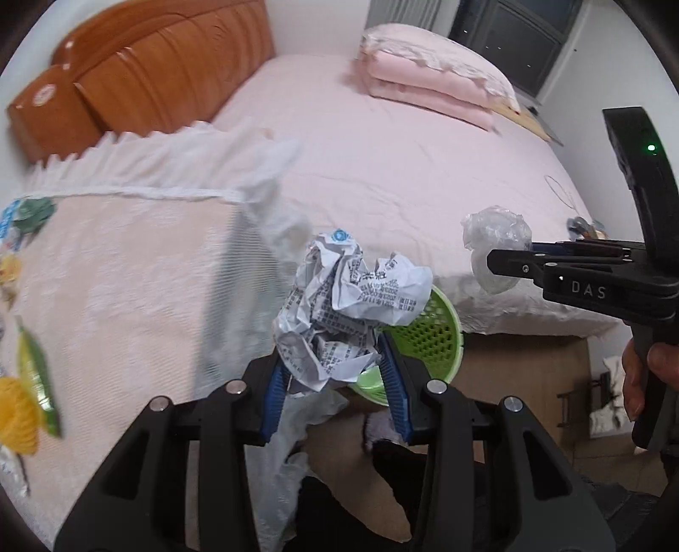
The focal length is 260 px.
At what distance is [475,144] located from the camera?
90.9 centimetres

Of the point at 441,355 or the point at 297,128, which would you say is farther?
the point at 297,128

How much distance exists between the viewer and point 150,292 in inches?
6.21

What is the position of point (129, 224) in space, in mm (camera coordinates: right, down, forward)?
(-187, -48, 182)

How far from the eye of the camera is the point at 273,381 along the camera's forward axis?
0.277 ft

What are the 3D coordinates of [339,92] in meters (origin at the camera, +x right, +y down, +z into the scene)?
(0.023, -0.812, 0.947)

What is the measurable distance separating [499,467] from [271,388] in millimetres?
77

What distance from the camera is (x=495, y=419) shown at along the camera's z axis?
0.06 m

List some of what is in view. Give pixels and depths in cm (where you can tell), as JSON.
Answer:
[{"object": "green mesh trash basket", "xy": [429, 335]}, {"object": "crumpled printed paper ball", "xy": [348, 297], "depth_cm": 8.7}, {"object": "white lace cloth", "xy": [127, 276]}]

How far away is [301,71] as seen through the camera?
104.6cm

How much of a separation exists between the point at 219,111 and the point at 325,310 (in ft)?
3.44

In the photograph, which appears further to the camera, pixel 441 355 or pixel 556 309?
pixel 556 309

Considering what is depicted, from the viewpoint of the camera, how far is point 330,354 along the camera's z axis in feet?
0.30

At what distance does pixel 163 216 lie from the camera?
188 mm

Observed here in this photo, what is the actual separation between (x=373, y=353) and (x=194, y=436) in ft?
0.24

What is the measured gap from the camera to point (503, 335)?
3.515 ft

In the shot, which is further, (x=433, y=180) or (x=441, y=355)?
(x=433, y=180)
